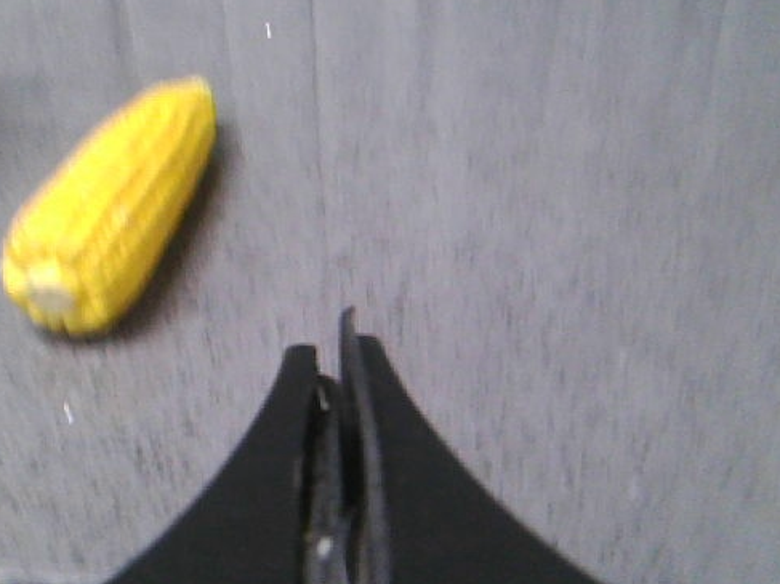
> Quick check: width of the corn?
52 millimeters
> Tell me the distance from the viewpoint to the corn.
276 millimeters
